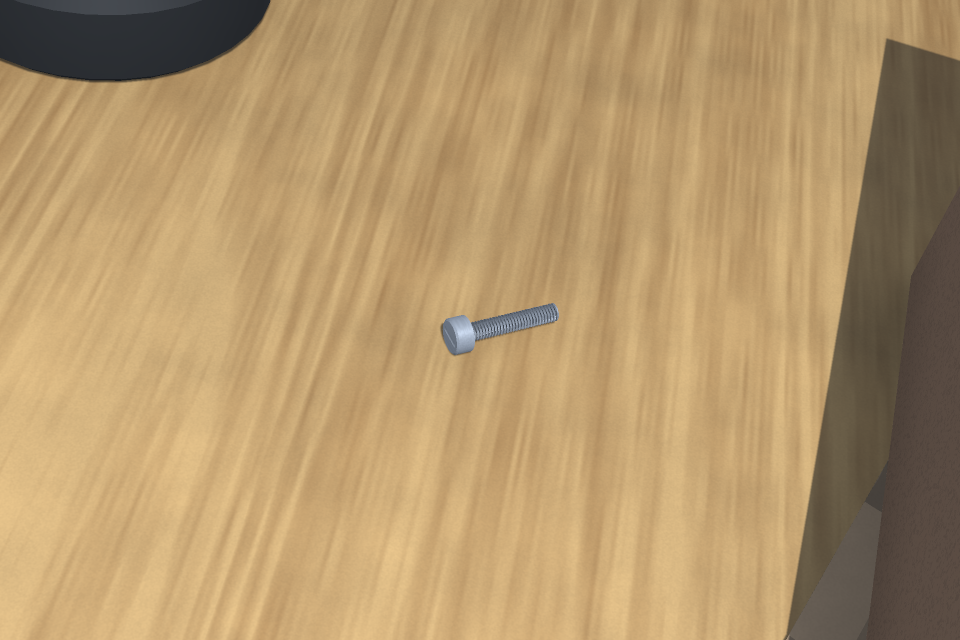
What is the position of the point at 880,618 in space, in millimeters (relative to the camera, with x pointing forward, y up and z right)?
(397, -80, 107)

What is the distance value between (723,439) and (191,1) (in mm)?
228

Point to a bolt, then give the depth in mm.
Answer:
(470,332), 447 mm

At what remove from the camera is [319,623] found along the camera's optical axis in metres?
0.385

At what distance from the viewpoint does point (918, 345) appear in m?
0.460

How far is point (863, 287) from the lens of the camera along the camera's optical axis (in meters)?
0.503

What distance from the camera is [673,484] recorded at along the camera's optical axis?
1.423ft

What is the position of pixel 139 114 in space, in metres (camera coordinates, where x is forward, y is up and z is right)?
(0.503, 0.070, -0.116)

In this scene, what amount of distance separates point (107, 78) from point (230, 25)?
0.154 feet

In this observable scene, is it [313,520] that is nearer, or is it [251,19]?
[313,520]

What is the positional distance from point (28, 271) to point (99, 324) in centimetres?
3.0

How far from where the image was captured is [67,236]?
46.1 cm

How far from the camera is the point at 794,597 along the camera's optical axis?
41.4cm

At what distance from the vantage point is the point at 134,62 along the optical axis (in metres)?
0.504

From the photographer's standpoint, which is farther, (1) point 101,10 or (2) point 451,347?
(1) point 101,10

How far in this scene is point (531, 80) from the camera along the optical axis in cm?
54.9

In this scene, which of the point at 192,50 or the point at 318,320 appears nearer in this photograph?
the point at 318,320

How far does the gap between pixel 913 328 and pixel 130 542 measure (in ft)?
0.828
